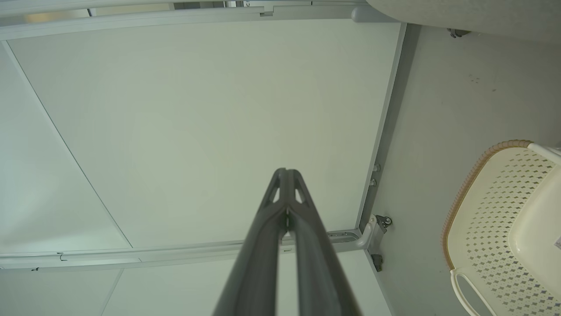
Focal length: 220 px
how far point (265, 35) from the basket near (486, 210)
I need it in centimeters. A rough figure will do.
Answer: 69 centimeters
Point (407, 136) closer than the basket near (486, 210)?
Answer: nope
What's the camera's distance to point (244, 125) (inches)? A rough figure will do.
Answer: 31 inches
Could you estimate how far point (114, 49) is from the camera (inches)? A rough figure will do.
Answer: 25 inches
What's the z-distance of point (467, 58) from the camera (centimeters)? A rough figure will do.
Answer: 51 centimeters
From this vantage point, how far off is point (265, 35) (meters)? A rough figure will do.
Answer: 0.64 meters
